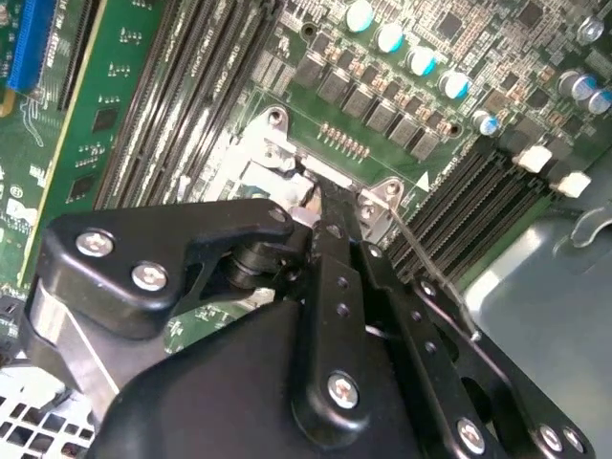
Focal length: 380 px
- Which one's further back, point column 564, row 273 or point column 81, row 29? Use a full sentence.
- Between point column 564, row 273 and point column 81, row 29, the more distant from the lens is point column 564, row 273.
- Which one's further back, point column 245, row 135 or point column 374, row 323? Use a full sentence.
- Between point column 245, row 135 and point column 374, row 323, the more distant from the lens is point column 245, row 135.
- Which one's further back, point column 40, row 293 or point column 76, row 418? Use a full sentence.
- Between point column 40, row 293 and point column 76, row 418, the more distant from the lens is point column 76, row 418.
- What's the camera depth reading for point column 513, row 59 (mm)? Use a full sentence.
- The z-distance from the camera to point column 513, row 59 is 133 mm.
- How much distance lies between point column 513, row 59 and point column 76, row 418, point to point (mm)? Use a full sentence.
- Taking depth into account, point column 513, row 59 and point column 76, row 418 are 324 mm apart.
